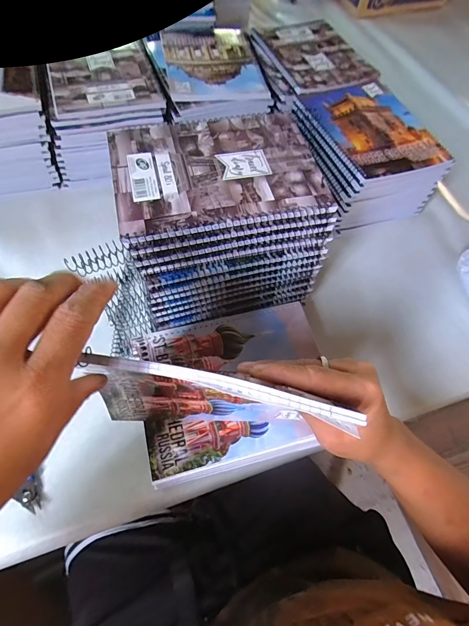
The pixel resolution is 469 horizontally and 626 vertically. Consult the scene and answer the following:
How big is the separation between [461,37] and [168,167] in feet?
3.658

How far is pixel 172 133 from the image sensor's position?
0.348m

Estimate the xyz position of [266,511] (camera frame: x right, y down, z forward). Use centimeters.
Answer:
(4.3, 26.6, 45.1)

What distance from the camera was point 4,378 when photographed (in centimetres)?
13.8

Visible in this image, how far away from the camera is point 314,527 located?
1.424 ft

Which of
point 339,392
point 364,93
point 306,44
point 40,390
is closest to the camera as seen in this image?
point 40,390

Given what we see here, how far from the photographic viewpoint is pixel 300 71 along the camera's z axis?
1.732 ft

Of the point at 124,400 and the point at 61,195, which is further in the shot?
the point at 61,195

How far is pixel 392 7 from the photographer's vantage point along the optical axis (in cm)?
89.8

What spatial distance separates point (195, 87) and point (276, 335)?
388 millimetres

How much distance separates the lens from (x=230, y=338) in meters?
0.375

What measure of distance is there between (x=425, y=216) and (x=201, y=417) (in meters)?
0.489

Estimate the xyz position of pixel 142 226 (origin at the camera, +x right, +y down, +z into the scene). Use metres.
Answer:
(-0.079, -0.075, 0.289)

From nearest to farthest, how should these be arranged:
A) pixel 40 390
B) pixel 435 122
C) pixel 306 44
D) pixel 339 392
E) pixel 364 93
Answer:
pixel 40 390 < pixel 339 392 < pixel 364 93 < pixel 306 44 < pixel 435 122

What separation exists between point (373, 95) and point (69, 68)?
45.9 centimetres

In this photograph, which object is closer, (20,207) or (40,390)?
(40,390)

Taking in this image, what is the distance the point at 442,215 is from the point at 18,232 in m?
0.669

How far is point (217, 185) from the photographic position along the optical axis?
1.031ft

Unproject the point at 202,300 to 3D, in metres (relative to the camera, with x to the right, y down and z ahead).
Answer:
(-0.035, -0.014, 0.371)

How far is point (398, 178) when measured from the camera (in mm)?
447

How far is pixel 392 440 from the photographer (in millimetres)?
250

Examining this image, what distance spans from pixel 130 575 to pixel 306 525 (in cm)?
23.0

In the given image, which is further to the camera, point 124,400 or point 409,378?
point 409,378
